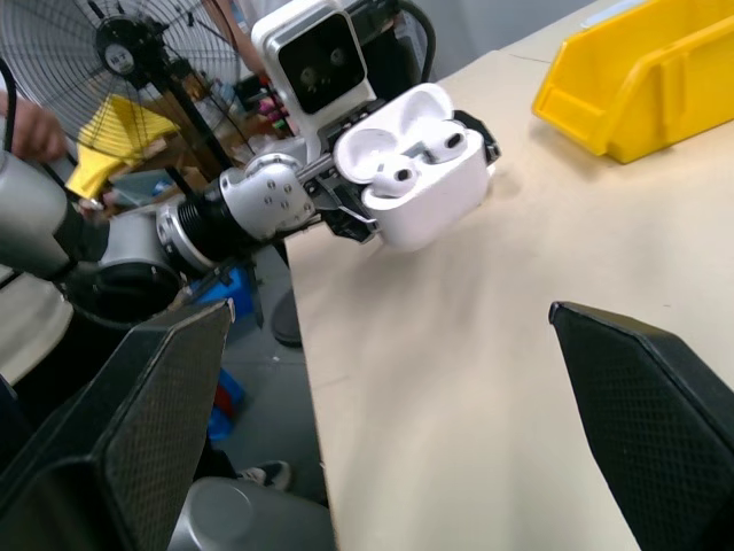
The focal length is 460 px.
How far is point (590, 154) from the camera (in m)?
0.368
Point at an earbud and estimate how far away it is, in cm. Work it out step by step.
Pixel: (396, 177)
Endpoints: (388, 196), (404, 157)
Apparent size = sqrt((404 - 388)^2 + (196 - 157)^2) = 42 px
Actual size: about 1.7 cm
Distance = focal length * actual size / apparent size = 460 * 1.7 / 42 = 18.6 cm
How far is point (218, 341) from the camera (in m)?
0.094
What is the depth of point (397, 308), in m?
0.330
